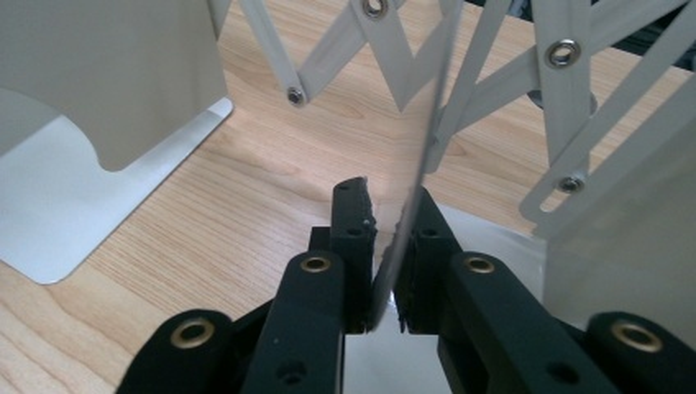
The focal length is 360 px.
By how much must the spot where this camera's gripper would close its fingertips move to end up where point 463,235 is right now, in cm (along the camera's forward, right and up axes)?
(6.9, 5.0, -1.3)

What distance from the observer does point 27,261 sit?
0.162 m

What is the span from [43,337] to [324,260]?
0.478 ft

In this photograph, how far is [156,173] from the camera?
0.634ft

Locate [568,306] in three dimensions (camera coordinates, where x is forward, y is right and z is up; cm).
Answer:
(15.8, 9.9, -4.9)

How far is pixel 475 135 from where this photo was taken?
0.223 meters

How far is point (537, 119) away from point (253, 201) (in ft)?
0.620

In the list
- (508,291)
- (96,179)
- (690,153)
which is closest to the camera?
(508,291)

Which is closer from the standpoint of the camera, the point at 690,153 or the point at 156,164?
the point at 690,153

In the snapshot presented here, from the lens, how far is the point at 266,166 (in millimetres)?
200

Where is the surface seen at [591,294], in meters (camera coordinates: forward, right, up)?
(0.145, 0.100, -0.040)

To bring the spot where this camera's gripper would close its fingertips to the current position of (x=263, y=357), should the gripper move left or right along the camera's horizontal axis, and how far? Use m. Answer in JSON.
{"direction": "left", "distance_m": 0.021}

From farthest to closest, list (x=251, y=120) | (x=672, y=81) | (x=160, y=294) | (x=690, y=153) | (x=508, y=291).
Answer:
(x=672, y=81) → (x=251, y=120) → (x=160, y=294) → (x=690, y=153) → (x=508, y=291)

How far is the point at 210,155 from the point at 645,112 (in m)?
0.289

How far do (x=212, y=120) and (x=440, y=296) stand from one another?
185 mm

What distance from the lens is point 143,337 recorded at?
14.7cm

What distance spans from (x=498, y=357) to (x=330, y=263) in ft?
0.113

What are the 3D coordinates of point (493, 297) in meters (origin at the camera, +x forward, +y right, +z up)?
(0.062, 0.025, -0.018)

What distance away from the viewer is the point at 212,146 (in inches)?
8.10

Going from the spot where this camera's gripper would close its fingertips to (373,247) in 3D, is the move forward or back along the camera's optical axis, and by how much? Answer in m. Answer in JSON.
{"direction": "back", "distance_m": 0.029}

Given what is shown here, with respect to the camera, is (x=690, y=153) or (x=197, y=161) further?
(x=197, y=161)

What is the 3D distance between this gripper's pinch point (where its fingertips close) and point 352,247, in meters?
0.033

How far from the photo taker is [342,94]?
237 millimetres

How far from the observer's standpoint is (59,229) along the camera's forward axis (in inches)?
6.75

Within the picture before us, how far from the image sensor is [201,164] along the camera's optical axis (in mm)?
198

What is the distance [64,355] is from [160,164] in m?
0.098

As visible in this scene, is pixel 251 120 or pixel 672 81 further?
pixel 672 81
